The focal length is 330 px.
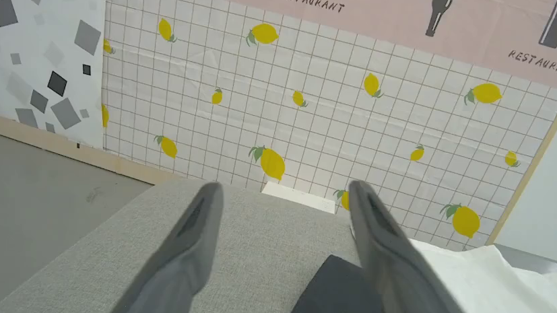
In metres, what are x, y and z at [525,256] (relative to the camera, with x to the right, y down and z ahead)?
(0.878, 0.357, 1.159)

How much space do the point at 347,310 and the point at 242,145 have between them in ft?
2.524

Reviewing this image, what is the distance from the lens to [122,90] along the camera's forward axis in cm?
104.5

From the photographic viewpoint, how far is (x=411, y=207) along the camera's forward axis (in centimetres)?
99.1

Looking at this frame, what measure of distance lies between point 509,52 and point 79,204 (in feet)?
4.126

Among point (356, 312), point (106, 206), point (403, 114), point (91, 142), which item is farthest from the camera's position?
point (91, 142)

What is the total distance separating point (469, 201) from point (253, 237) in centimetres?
79.7

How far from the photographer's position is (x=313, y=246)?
0.411 m

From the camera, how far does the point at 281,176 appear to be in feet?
3.414

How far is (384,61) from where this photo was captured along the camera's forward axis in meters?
0.882

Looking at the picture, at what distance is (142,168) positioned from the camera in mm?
1134

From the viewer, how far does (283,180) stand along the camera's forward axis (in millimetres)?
1044

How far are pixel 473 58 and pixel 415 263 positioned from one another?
0.924 meters

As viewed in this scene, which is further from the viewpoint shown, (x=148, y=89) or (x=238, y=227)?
(x=148, y=89)

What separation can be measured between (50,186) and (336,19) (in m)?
1.005

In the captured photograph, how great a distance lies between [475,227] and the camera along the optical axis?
97.0 cm

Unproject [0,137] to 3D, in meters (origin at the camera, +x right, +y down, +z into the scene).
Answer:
(-1.065, -0.074, 1.217)

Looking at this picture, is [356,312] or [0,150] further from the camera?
[0,150]

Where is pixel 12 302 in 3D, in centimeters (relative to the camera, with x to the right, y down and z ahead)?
(-22.1, 12.1, 25.7)

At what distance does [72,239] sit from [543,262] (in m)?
1.526

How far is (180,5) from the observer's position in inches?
36.50

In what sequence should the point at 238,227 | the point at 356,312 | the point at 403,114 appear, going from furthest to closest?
the point at 403,114
the point at 238,227
the point at 356,312

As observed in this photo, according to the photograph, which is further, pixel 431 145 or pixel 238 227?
pixel 431 145
